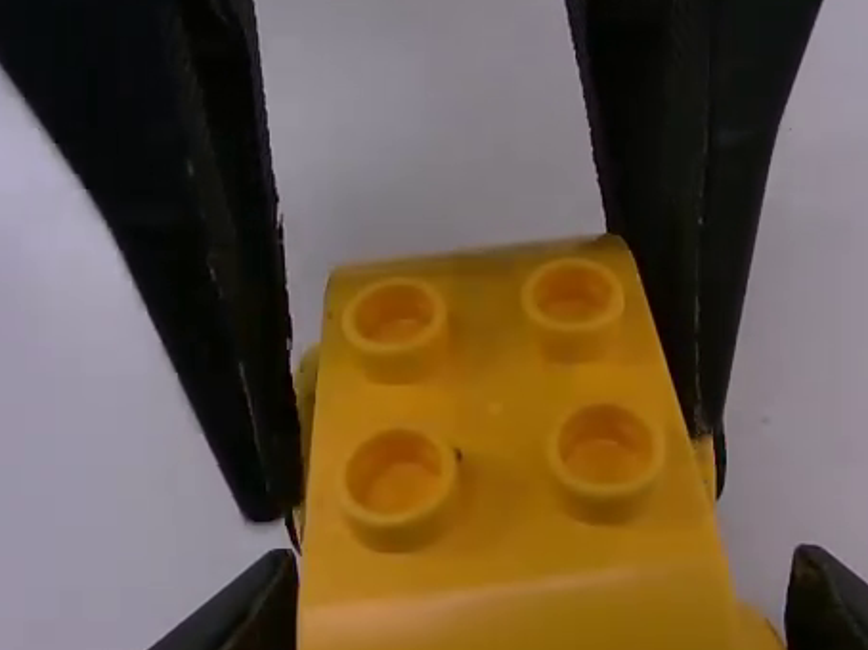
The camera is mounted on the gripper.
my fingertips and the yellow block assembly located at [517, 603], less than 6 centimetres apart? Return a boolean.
true
